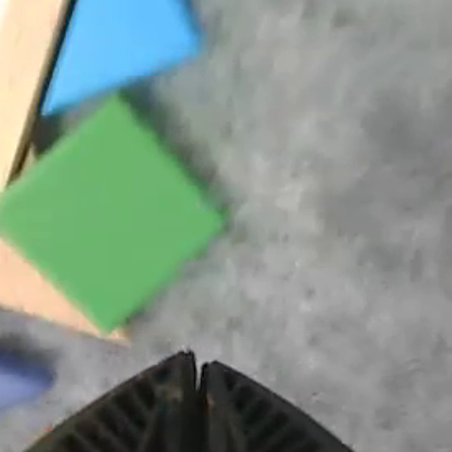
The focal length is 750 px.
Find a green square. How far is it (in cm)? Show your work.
Position in the image: (107, 214)
Endpoints: (47, 153), (167, 282)
Apparent size = sqrt((167 - 47)**2 + (282 - 153)**2) = 176 px
True size ~ 3.6 cm
Depth = focal length * true size / apparent size = 750 * 3.6 / 176 = 15.3 cm
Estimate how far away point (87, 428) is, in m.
0.107
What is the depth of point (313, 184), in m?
0.162
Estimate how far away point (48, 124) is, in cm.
15.8
